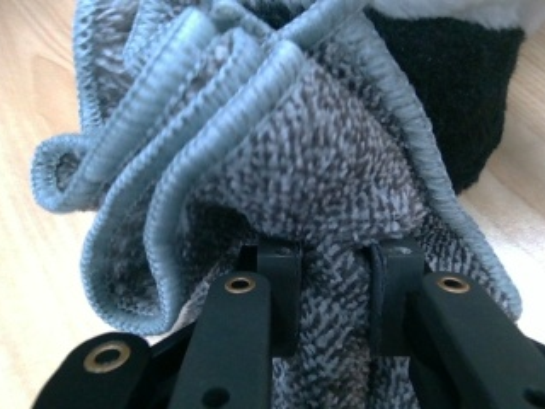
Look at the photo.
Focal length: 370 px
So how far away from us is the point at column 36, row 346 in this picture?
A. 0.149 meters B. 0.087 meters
A.
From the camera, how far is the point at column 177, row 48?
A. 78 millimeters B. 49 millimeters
A.
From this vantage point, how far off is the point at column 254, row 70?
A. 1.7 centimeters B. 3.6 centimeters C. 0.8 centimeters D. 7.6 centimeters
D.
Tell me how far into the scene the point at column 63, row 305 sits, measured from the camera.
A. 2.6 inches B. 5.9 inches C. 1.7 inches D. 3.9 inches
B.
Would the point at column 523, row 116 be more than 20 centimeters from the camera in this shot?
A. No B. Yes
A.
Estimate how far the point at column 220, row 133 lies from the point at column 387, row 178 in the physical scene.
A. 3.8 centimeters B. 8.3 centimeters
A.
